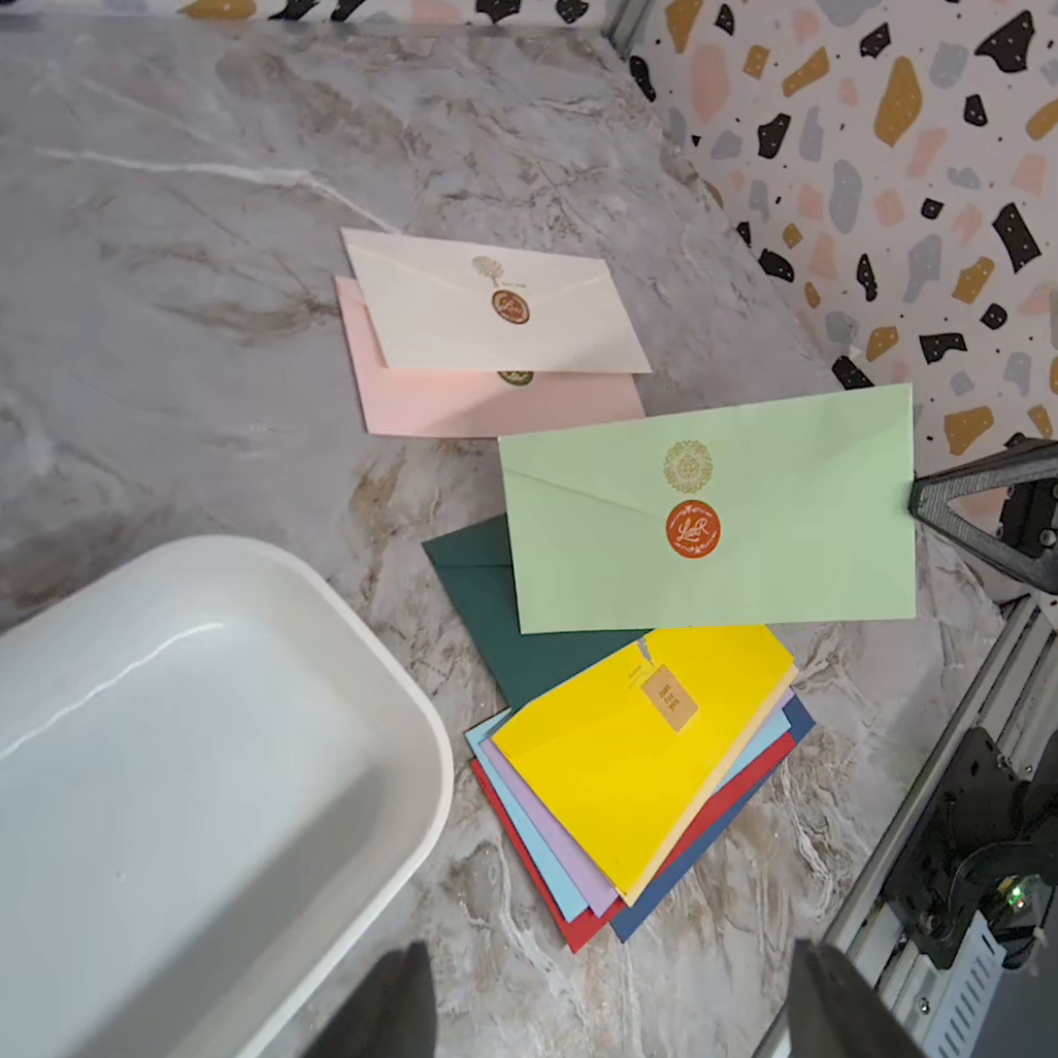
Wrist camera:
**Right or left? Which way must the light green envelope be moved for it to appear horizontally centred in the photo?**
Left

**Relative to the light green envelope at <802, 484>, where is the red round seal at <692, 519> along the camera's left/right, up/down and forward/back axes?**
52 mm left; 15 mm down; 8 mm forward

